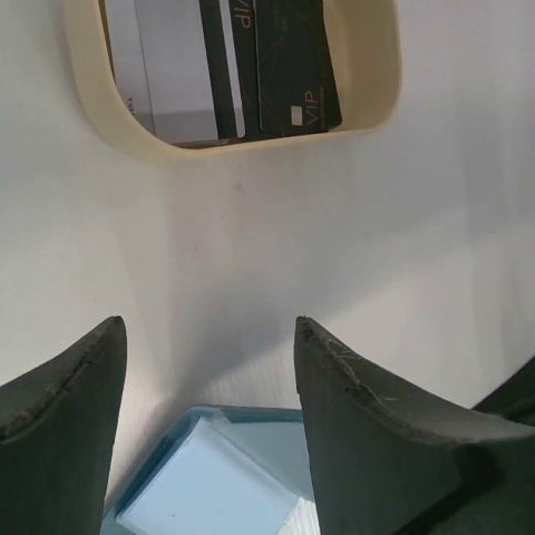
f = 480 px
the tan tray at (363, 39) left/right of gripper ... Right
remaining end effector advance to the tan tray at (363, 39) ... 0.21 meters
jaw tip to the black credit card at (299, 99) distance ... 0.18 meters
